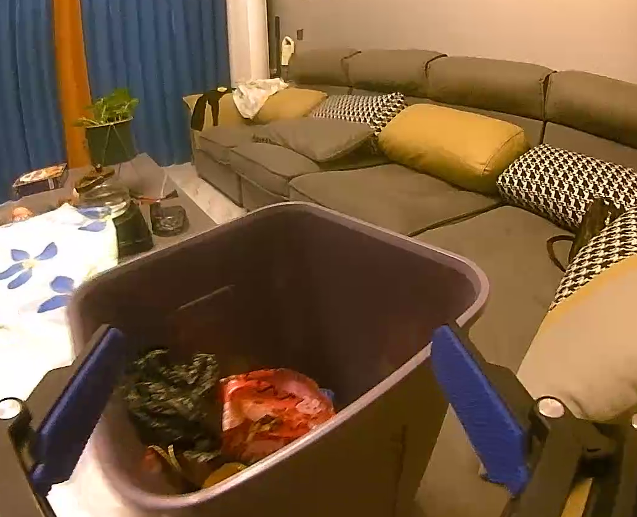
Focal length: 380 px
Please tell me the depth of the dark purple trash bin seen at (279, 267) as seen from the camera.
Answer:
I'd estimate 0.37 metres.
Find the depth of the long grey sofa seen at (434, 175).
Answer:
1.49 metres or so.
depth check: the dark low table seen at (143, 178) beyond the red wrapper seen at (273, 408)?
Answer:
Yep
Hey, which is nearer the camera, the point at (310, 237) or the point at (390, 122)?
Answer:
The point at (310, 237) is closest.
